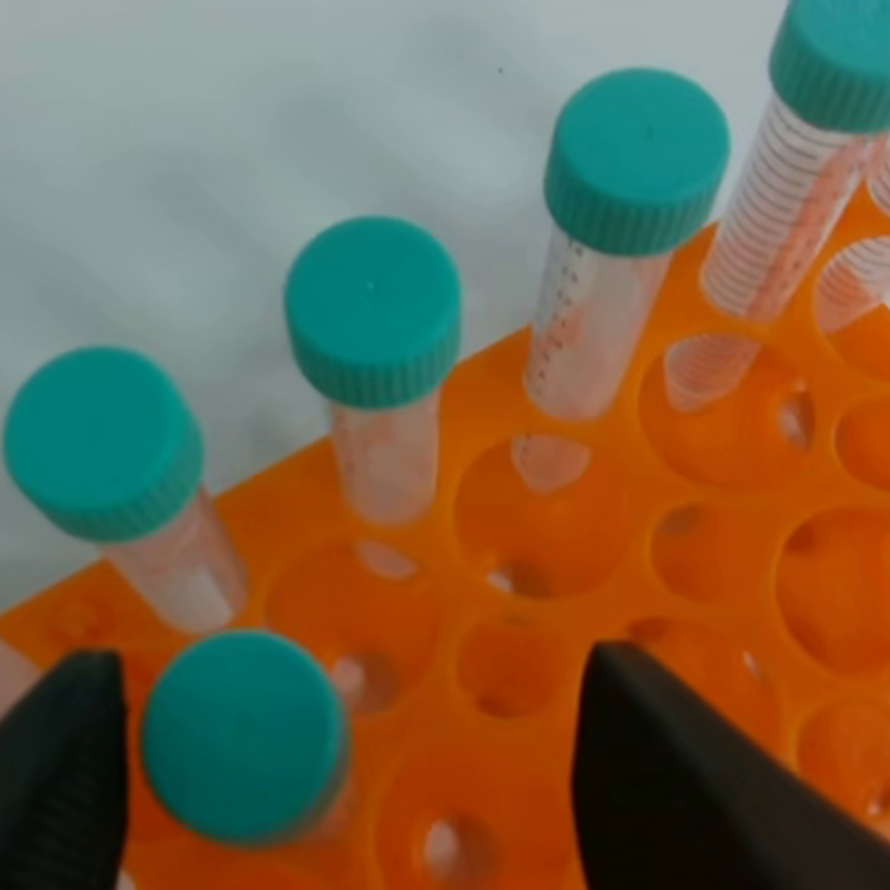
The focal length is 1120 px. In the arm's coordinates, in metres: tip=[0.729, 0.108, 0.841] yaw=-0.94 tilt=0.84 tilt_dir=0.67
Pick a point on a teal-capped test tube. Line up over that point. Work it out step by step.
Teal-capped test tube: pixel (240, 733)
Where the gripper would land: (355, 725)
Offset right in the image ≈ -0.011 m
Offset up in the image ≈ -0.005 m
Image right, in the arm's axes = (cos(yaw), sin(yaw)) = (cos(-0.94), sin(-0.94)) = (0.590, -0.808)
Image up, in the arm's axes = (-sin(yaw), cos(yaw)) = (0.808, 0.590)
Move = offset right * image right + offset up * image up = -0.011 * (0.590, -0.808) + (-0.005) * (0.808, 0.590) = (-0.011, 0.006) m
Goal = tip + move = (0.729, 0.108) + (-0.011, 0.006) = (0.718, 0.114) m
Distance to move = sqrt((-0.011)^2 + 0.006^2) = 0.013 m
Already lined up (within 0.02 m)? 0.013 < 0.02, so yes
